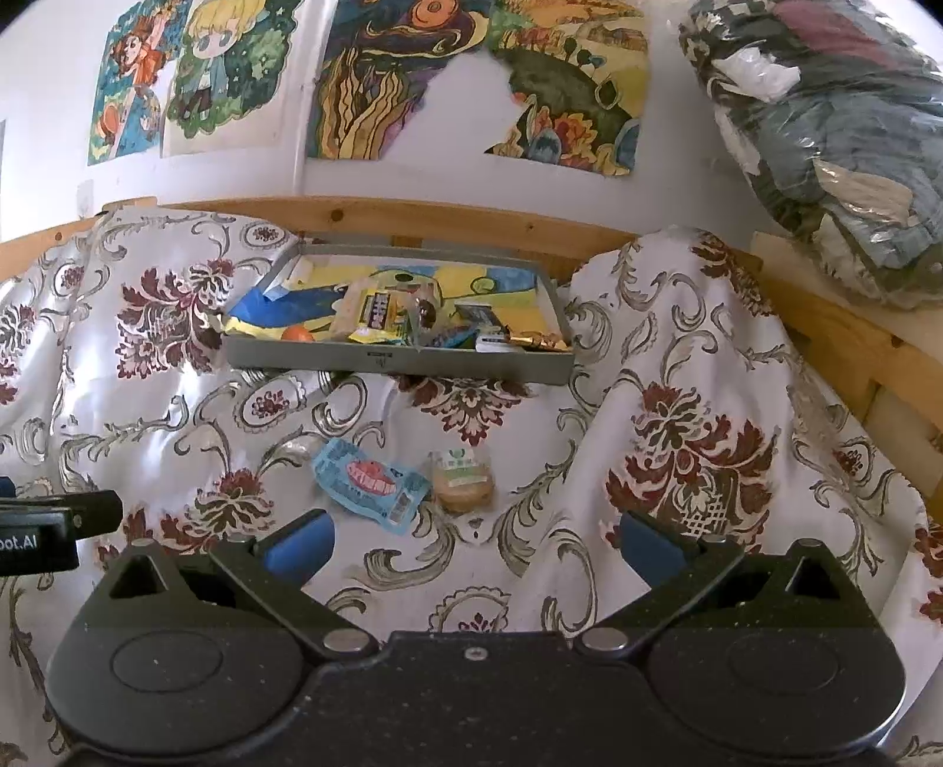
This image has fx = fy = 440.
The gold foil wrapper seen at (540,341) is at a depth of 15.7 in.
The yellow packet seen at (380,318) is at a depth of 16.4 in.
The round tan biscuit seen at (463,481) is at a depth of 13.1 in.
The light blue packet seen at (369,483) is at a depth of 13.1 in.
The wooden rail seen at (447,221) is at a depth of 23.6 in.
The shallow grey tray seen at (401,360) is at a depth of 15.8 in.
